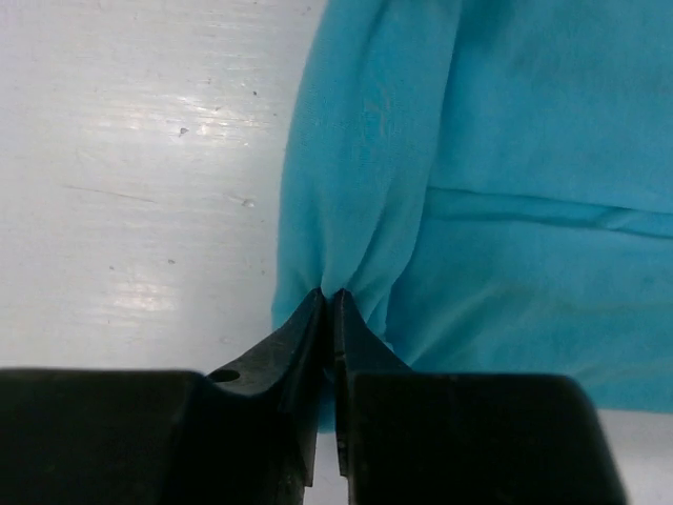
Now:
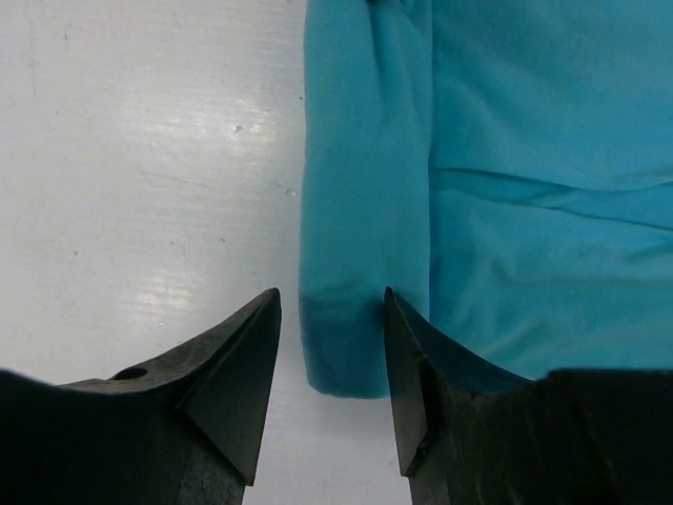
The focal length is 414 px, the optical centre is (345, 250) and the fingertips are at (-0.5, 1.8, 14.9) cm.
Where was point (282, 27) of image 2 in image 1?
[228, 10]
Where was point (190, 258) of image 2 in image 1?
[135, 284]
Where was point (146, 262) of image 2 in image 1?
[83, 291]
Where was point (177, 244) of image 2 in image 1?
[118, 269]
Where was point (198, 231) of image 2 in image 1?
[142, 253]
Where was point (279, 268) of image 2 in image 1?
[241, 290]
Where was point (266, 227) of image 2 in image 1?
[223, 245]
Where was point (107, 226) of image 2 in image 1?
[31, 251]
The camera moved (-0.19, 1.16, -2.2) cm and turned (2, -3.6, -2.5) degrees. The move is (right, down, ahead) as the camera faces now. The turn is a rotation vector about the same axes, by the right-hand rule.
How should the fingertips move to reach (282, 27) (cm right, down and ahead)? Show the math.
Match in image 1: (228, 10)
Lens distortion: small
Corrected for the turn = (228, 10) rotated by (-2, 3.6, 2.5) degrees = (267, 28)
Shift in x = 267 - 282 = -15 px
Pixels from centre = 267 - 345 = -78 px
Depth = (focal length * move right - pixels from centre * move ahead) / shift = (414 * (-0.19) - (-78) * (-2.2)) / (-15) = (-78.66 - 171.6) / (-15) = -250.26 / (-15) = 16.7 cm
Right of the camera = (x - centre x) * depth / focal length = (282 - 345) * 16.7 / 414 = -2.5 cm
Down from the camera = (y - centre y) * depth / focal length = (27 - 250) * 16.7 / 414 = -9.0 cm
Offset = (right, down, depth) - fingertips = (-2.5, -9.0, 16.7) - (-0.5, 1.8, 14.9) = (-2.0, -10.8, 1.8) cm
Between the fingers? no
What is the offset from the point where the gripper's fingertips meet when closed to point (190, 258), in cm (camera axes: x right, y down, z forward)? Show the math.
Match in image 1: (135, 284)
Lens distortion: small
Corrected for the turn = (135, 284) rotated by (-2, 3.6, 2.5) degrees = (165, 289)
Shift in y = 289 - 258 = 31 px
Pixels from centre = 289 - 250 = 39 px
Depth = (focal length * move down - pixels from centre * move ahead) / shift = (414 * 1.16 - 39 * (-2.2)) / 31 = (480.24 - (-85.8)) / 31 = 566.04 / 31 = 18.3 cm
Right of the camera = (x - centre x) * depth / focal length = (190 - 345) * 18.3 / 414 = -6.9 cm
Down from the camera = (y - centre y) * depth / focal length = (258 - 250) * 18.3 / 414 = 0.4 cm
Offset = (right, down, depth) - fingertips = (-6.9, 0.4, 18.3) - (-0.5, 1.8, 14.9) = (-6.4, -1.4, 3.4) cm
Between the fingers? no
